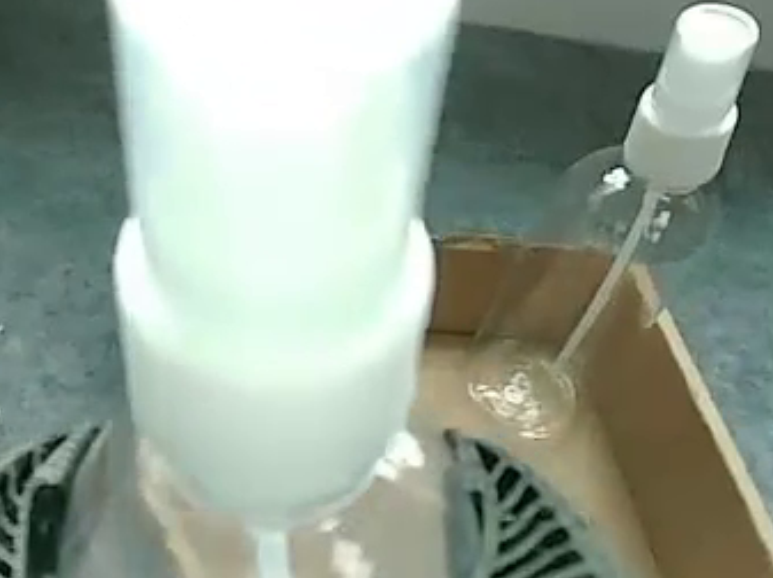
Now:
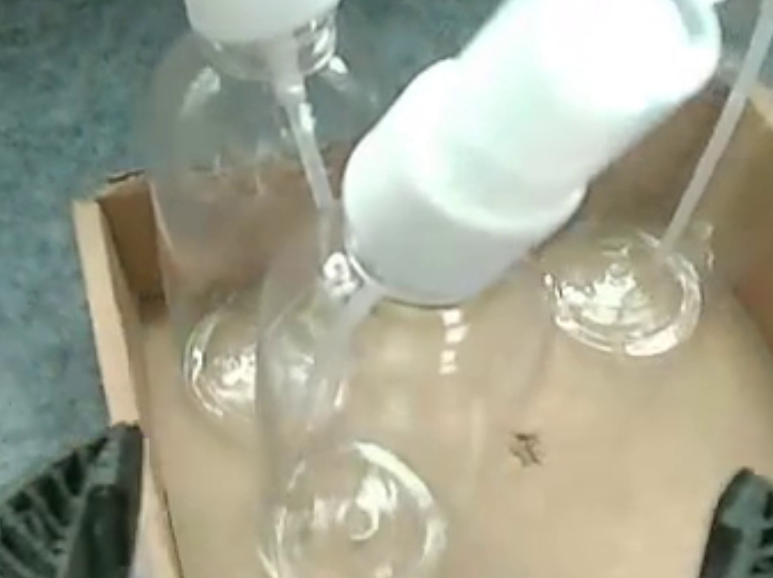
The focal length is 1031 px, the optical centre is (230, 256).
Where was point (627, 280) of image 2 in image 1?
[526, 387]
